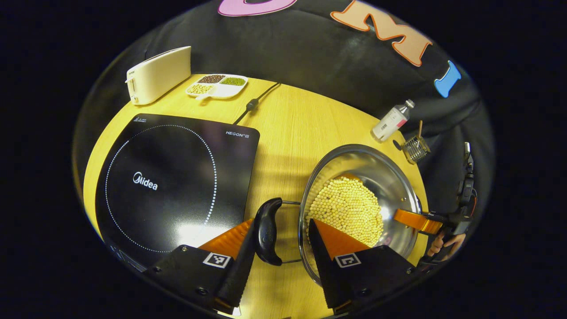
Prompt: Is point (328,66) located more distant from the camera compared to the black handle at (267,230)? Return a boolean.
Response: True

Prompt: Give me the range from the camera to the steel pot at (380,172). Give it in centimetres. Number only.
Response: 20.5

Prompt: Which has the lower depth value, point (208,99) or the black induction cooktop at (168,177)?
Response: black induction cooktop at (168,177)

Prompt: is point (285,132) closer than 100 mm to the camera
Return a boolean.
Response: False

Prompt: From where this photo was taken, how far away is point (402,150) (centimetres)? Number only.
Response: 42.5

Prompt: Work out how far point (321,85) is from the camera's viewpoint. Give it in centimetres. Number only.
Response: 37.9

